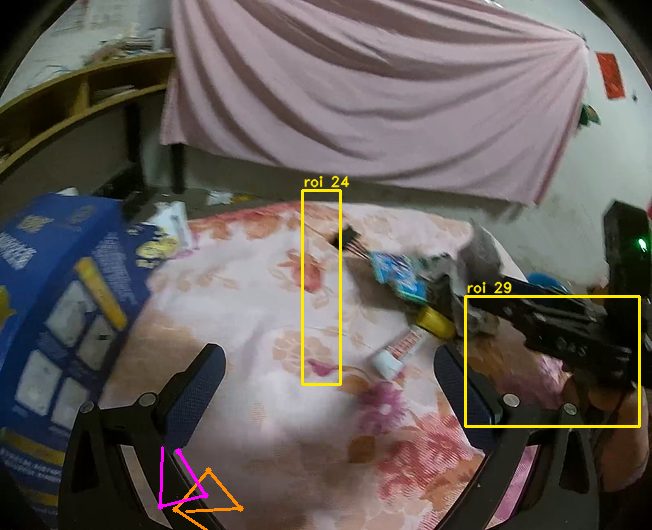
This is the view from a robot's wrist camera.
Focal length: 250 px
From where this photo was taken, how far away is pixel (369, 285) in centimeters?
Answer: 19.8
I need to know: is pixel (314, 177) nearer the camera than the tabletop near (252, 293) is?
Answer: No
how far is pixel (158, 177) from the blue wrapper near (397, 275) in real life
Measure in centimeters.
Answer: 135.6
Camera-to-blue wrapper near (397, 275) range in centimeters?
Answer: 17.1
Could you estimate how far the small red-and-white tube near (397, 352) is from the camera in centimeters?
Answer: 14.7
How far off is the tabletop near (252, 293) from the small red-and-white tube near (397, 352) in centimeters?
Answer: 10.0
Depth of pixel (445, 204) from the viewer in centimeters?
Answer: 110.5
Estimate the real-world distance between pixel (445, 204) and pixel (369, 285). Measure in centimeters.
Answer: 112.0
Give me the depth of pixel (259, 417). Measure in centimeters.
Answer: 10.2
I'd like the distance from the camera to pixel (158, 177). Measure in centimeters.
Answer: 101.9
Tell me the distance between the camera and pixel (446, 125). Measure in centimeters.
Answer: 78.0
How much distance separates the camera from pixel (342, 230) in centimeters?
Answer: 22.8
